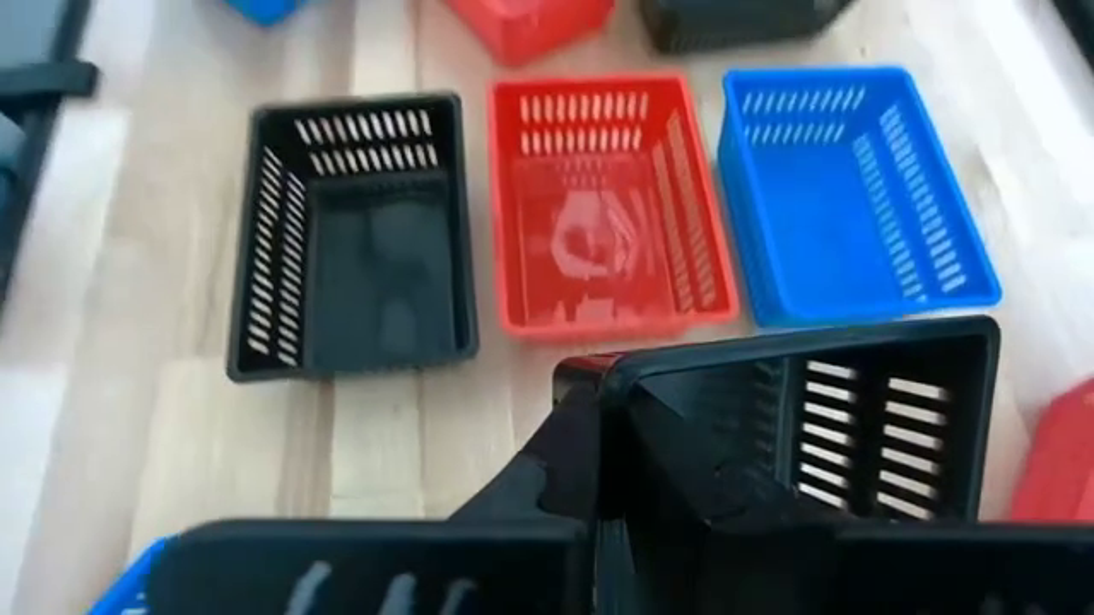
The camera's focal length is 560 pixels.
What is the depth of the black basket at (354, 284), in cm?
30.1
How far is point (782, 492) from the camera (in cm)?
6.4
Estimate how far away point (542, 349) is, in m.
0.304
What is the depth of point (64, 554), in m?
0.260
